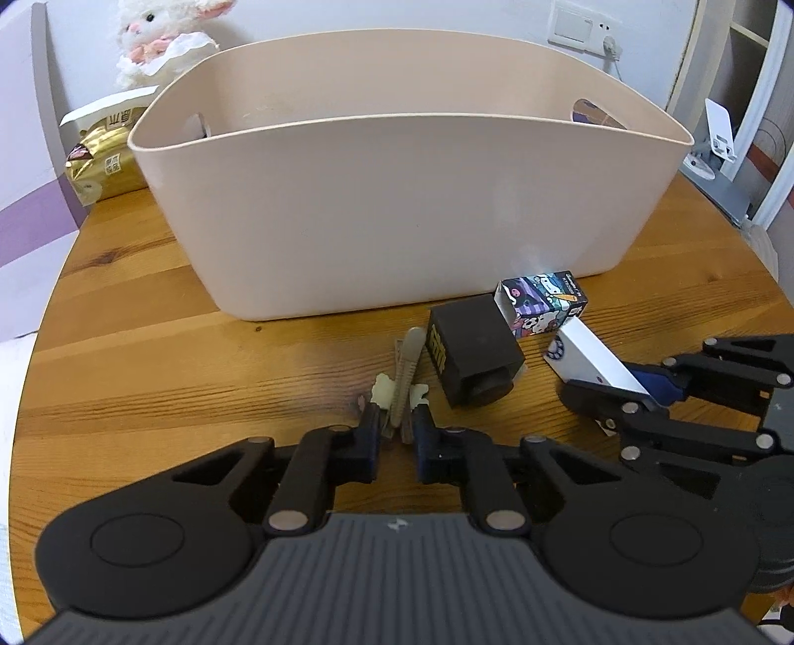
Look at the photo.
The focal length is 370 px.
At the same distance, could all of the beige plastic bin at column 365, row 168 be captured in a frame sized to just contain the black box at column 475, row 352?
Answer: no
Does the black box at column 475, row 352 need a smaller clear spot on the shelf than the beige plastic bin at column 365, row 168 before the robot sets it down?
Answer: yes
